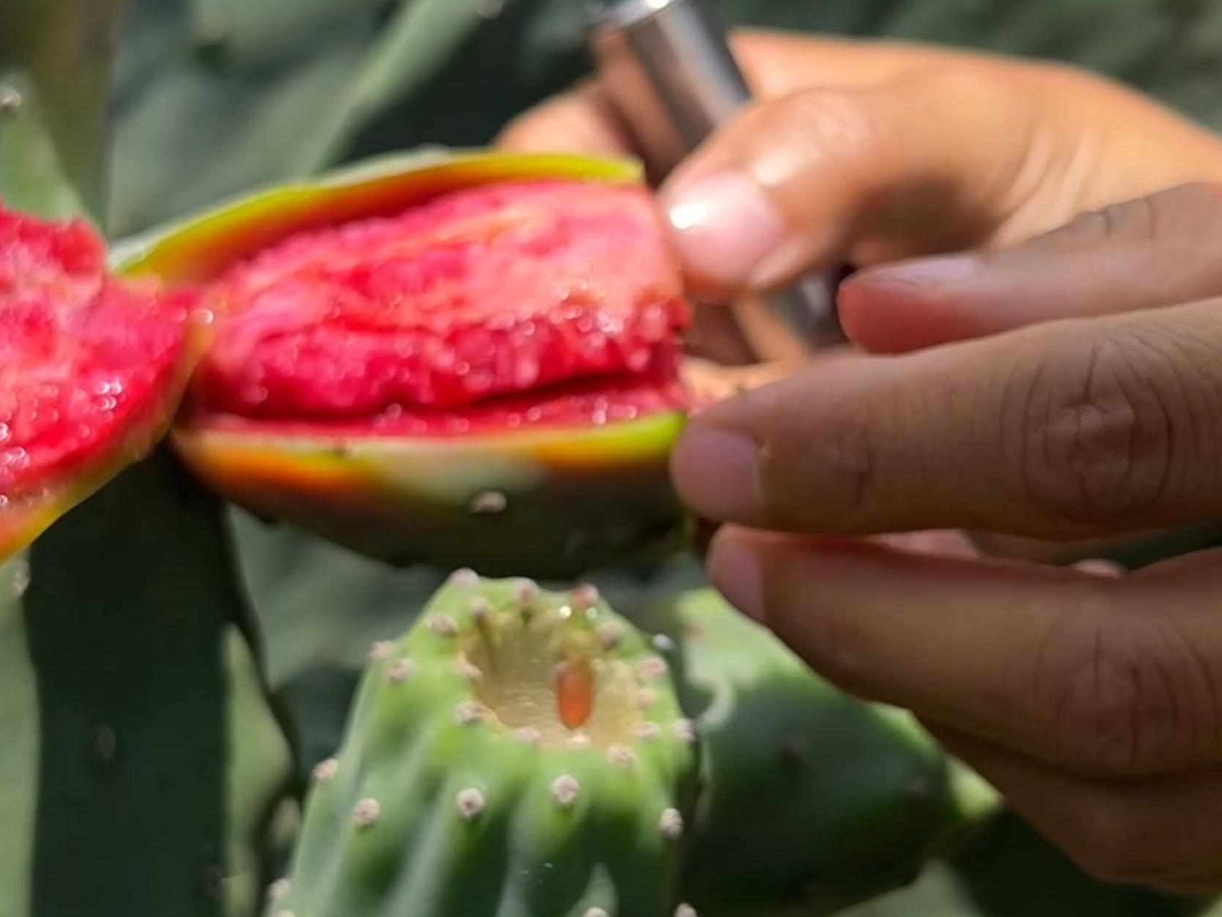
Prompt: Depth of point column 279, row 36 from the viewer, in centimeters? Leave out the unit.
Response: 35.7

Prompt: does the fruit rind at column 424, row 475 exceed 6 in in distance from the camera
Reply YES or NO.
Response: YES.

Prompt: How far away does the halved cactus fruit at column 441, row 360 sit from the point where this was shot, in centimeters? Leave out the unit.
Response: 25.2

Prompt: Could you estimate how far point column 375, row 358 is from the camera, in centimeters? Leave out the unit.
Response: 25.3

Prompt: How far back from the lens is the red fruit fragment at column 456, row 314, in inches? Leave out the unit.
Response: 10.1

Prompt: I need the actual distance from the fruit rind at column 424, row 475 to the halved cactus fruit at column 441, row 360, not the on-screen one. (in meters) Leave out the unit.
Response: 0.016

